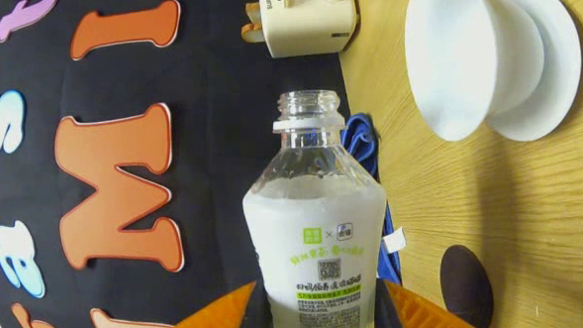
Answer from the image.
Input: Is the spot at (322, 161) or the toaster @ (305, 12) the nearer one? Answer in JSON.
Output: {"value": "spot at (322, 161)"}
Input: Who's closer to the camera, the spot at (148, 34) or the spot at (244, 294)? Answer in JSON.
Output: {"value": "spot at (244, 294)"}
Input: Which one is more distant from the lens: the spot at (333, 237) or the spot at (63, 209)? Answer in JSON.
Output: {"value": "spot at (63, 209)"}
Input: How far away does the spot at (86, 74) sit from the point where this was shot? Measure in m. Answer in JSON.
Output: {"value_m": 0.549}
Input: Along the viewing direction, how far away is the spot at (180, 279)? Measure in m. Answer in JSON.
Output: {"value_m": 0.498}
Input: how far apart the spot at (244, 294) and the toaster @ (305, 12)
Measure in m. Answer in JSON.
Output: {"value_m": 0.417}
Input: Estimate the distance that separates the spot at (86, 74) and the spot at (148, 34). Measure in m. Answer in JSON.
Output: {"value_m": 0.171}
